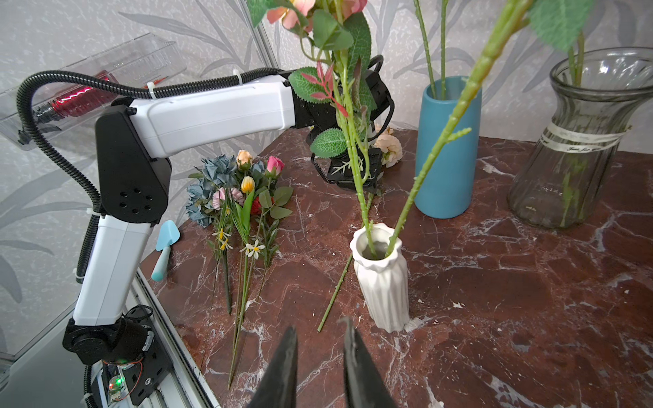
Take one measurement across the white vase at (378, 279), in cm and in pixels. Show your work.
Actual size ~ 5.3 cm
Endpoints: (360, 284), (407, 273)
Apparent size = sqrt((407 - 360)**2 + (284 - 273)**2) = 48 px
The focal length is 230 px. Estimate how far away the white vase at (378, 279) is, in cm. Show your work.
Distance from the camera = focal length * actual size / apparent size = 230 * 5.3 / 48 = 25.4 cm
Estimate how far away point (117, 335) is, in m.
0.383
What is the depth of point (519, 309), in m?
0.315
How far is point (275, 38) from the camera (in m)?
0.762
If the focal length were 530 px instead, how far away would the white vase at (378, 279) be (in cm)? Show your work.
Distance from the camera = focal length * actual size / apparent size = 530 * 5.3 / 48 = 58.5 cm
